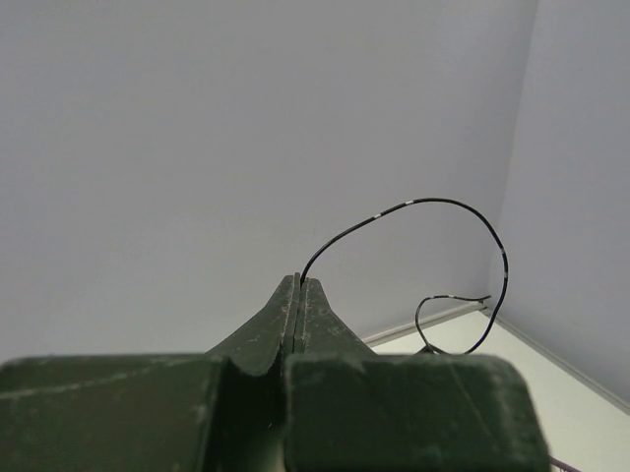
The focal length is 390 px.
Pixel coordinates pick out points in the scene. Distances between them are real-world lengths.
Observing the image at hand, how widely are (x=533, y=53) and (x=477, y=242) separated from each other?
17.87 inches

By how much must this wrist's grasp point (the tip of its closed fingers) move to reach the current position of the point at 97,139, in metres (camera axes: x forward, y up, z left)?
(0.412, 0.167, 0.318)

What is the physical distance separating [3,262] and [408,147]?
739 millimetres

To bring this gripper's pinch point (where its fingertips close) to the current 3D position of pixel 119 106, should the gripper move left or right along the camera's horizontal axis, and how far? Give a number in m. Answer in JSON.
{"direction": "left", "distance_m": 0.283}

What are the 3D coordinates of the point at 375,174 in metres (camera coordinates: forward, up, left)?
(0.797, 0.138, -0.119)

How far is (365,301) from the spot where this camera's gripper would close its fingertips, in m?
0.805

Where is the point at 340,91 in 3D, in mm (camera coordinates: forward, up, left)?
(689, 268, -40)

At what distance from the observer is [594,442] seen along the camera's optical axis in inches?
27.30

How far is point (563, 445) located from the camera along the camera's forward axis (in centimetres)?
68.9

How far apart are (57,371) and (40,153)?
2.101 ft

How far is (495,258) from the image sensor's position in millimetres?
1057

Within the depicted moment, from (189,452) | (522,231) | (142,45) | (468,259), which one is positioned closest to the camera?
(189,452)

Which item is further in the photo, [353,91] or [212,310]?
[212,310]

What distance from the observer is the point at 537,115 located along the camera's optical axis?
0.857 metres

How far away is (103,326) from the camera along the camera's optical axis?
0.695 meters

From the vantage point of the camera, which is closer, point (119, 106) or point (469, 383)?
point (469, 383)

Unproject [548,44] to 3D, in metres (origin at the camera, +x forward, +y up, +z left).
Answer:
(0.801, 0.414, -0.485)

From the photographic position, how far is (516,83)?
0.845 m

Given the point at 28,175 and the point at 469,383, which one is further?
the point at 28,175

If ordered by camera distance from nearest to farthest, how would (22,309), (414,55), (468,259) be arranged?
(22,309), (414,55), (468,259)

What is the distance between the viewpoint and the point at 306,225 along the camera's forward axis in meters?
0.781

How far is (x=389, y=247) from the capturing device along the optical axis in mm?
894

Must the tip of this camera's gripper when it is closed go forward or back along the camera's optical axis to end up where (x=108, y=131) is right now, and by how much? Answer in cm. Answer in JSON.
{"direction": "forward", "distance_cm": 41.3}

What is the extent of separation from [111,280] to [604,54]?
98.6 centimetres

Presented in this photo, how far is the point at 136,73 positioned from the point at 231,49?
0.473ft

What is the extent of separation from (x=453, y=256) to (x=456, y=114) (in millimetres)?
361

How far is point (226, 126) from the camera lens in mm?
633
